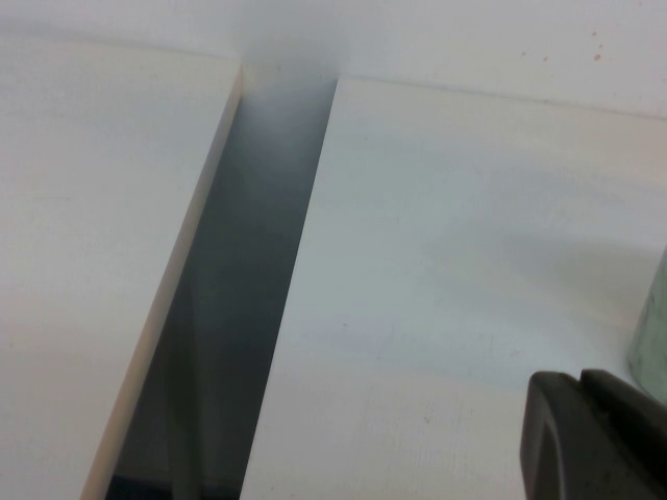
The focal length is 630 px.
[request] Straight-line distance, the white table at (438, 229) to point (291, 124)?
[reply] About 27.2 centimeters.
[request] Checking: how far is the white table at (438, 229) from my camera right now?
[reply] About 43.7 centimeters.
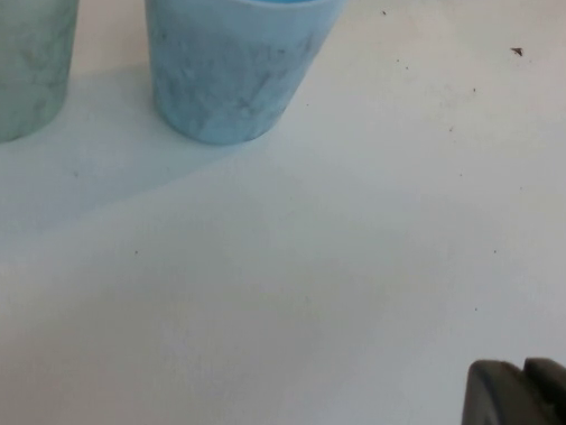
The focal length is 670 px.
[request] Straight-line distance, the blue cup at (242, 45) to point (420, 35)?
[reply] About 16.4 centimeters.
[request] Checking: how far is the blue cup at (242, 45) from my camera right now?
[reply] About 23.1 centimeters.
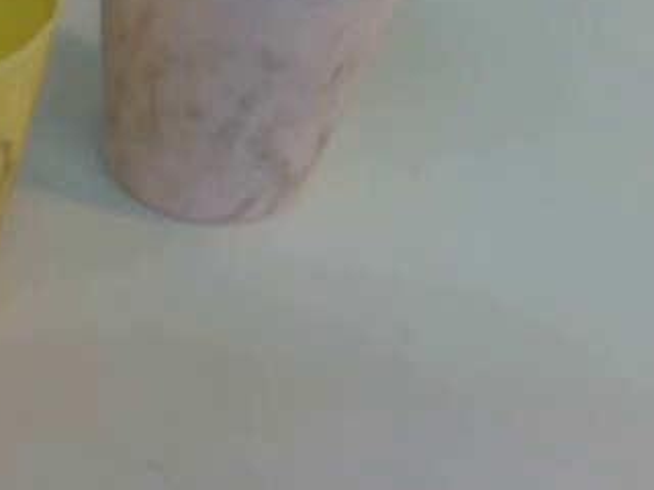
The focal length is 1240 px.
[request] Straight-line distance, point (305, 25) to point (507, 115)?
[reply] About 17.1 centimeters.
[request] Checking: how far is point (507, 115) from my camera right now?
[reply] About 46.9 centimeters.
